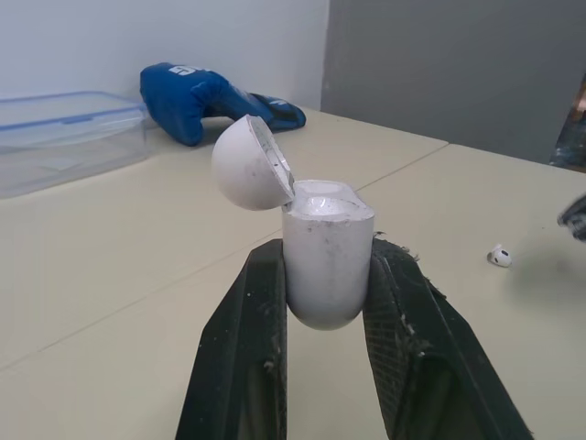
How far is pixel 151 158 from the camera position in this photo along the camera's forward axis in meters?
0.504

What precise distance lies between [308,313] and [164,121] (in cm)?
53.2

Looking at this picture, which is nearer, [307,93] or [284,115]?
[284,115]

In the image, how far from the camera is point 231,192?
77mm

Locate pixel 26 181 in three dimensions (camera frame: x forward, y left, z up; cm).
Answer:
(38.5, 29.0, 4.4)

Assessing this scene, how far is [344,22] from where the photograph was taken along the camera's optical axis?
2.714 ft

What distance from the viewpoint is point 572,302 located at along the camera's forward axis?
26.7cm

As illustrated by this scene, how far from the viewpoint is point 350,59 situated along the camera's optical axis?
33.49 inches

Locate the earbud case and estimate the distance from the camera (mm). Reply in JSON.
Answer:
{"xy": [325, 275], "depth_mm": 75}

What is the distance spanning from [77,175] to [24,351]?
0.889 ft

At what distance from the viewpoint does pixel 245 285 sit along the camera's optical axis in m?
0.070

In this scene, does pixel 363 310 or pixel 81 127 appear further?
pixel 81 127

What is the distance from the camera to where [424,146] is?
626mm

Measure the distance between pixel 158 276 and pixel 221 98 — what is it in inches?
13.33

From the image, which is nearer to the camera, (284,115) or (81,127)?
(81,127)

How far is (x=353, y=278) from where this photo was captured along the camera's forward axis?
0.077 metres

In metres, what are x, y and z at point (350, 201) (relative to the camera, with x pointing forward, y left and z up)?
(0.077, -0.012, 0.004)

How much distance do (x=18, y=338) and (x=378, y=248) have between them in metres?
0.241
